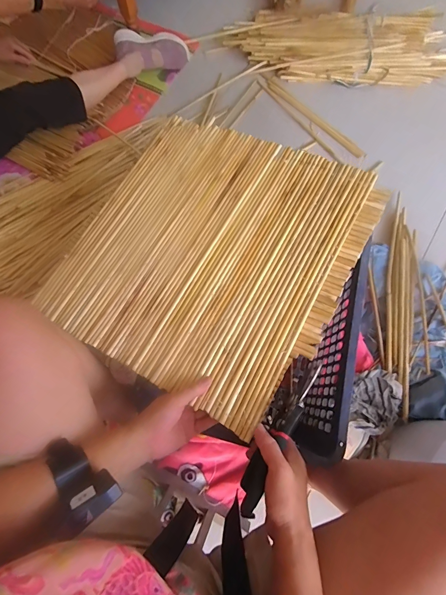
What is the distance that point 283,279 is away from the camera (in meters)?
0.492

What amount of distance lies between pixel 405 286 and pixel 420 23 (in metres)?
0.901

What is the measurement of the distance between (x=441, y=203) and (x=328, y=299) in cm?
74.5

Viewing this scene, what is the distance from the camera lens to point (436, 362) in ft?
2.544

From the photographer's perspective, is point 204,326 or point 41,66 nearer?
point 204,326

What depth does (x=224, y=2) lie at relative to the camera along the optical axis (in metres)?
1.606

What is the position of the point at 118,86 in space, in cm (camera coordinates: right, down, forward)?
(-35.4, -71.3, 104.6)

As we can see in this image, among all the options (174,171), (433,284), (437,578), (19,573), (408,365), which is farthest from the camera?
(433,284)

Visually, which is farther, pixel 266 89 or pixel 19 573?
pixel 266 89

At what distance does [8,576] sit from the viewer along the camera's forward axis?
0.701ft

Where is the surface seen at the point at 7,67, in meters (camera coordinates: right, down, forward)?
(-0.713, -0.759, 1.022)

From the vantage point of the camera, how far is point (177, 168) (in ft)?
1.991

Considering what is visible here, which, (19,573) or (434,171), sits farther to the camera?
(434,171)

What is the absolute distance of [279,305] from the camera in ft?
1.561

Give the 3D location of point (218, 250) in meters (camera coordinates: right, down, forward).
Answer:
(-0.008, -0.079, 0.527)

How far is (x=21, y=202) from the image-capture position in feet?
3.008

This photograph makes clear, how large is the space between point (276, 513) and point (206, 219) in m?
0.441

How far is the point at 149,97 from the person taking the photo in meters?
1.058

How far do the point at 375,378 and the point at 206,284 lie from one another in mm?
472

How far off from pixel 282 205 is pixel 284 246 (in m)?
0.082

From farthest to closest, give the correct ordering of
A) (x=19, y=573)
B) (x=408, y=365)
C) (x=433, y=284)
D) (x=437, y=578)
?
(x=433, y=284) → (x=408, y=365) → (x=437, y=578) → (x=19, y=573)

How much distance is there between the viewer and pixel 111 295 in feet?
1.714

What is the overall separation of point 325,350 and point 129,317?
40.6cm
